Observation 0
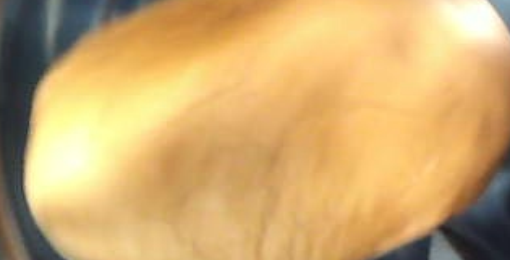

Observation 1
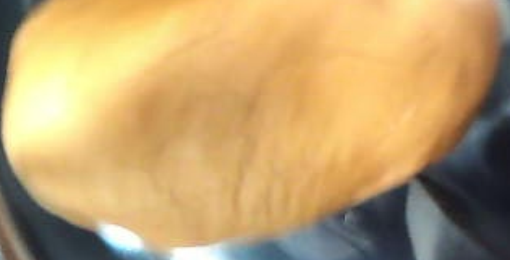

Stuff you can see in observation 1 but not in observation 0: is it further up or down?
down
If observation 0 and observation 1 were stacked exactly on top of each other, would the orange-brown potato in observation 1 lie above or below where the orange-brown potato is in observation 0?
above
